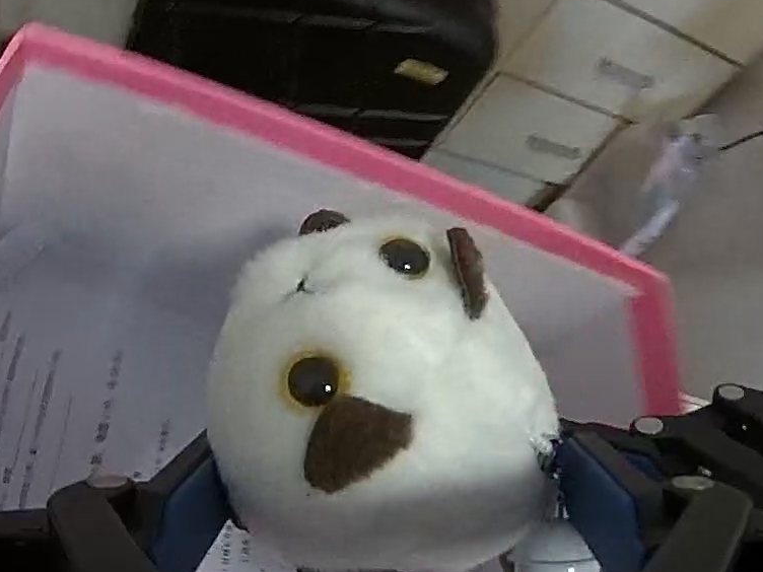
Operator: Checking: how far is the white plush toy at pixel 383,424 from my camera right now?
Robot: 0.124 m.
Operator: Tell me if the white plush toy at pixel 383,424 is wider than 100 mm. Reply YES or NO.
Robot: NO.
